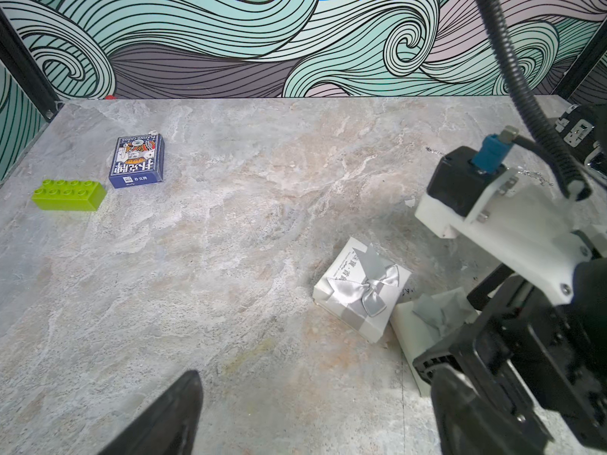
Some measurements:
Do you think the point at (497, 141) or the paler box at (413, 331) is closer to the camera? Looks like the point at (497, 141).
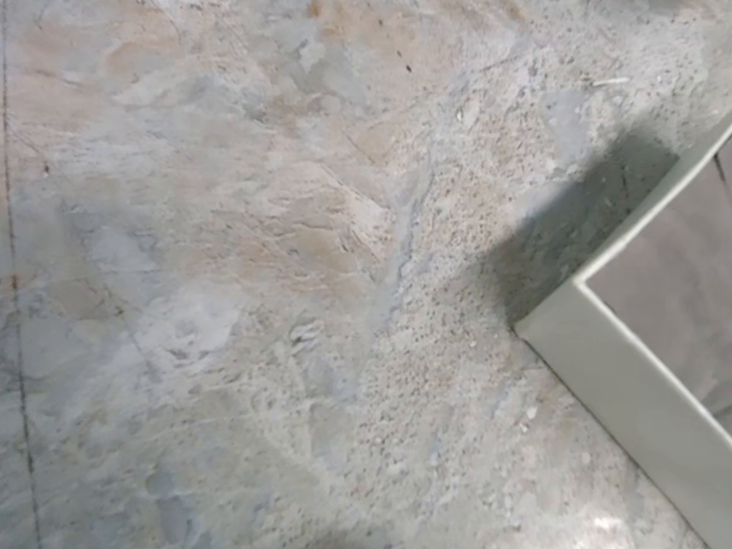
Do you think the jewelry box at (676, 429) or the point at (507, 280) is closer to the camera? Looks like the jewelry box at (676, 429).
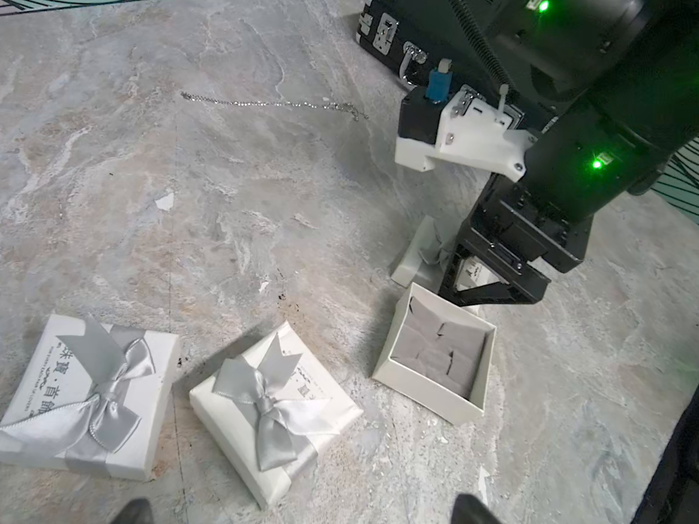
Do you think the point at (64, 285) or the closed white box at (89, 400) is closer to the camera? Looks like the closed white box at (89, 400).
